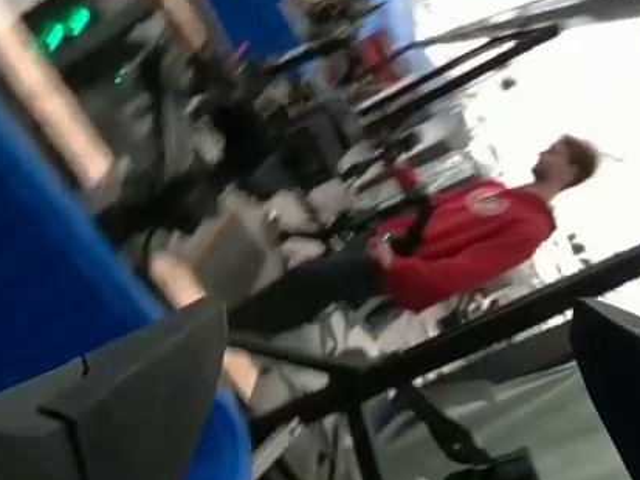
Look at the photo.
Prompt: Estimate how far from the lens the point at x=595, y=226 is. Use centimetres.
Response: Roughly 418.7 centimetres.

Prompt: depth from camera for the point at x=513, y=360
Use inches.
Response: Roughly 122.9 inches.

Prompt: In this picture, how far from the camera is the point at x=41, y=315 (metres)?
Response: 0.394 metres or so.

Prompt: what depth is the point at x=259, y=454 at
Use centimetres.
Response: I'd say 72.5 centimetres.

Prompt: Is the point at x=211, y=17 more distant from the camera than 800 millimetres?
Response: yes

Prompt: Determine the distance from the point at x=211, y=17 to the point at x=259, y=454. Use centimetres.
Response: About 157.9 centimetres, straight-line.

